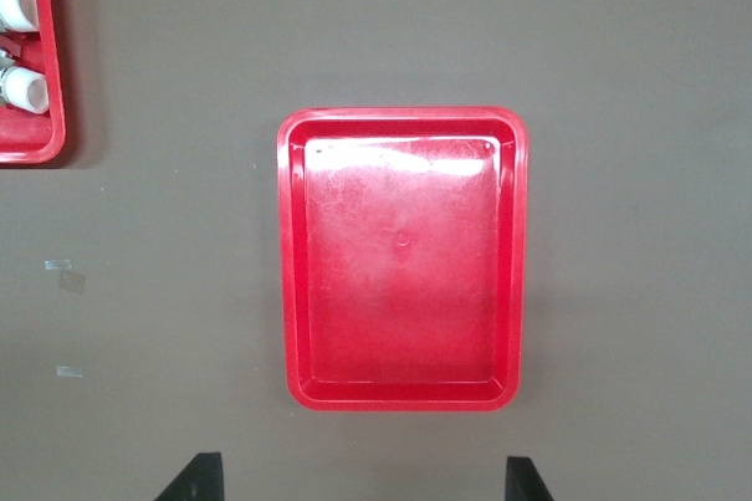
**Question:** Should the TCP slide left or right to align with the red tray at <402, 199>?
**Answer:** Right.

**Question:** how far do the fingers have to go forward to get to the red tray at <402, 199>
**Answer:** About 39.1 cm.

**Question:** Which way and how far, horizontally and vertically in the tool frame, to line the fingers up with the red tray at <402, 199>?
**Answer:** Right 1.6 cm; up 11.8 cm.

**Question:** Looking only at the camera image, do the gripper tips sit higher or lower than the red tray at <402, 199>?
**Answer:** Lower.

